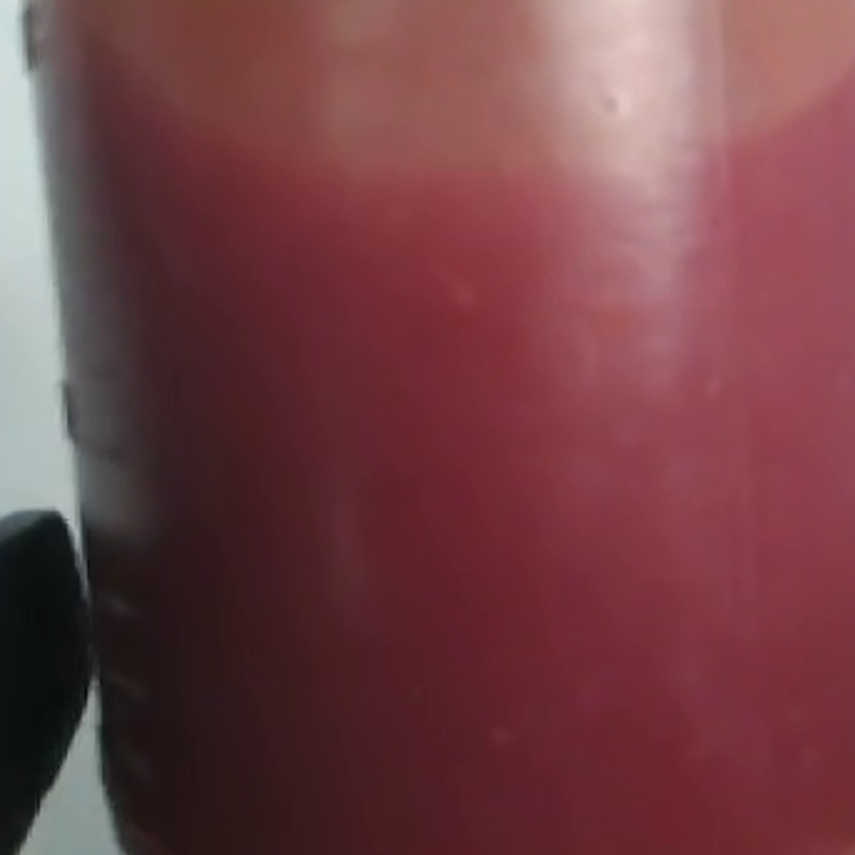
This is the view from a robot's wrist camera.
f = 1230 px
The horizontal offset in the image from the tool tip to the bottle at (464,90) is 0.8 cm left.
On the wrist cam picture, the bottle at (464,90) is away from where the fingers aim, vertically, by 6.1 cm up.
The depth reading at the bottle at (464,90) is 7.2 cm.
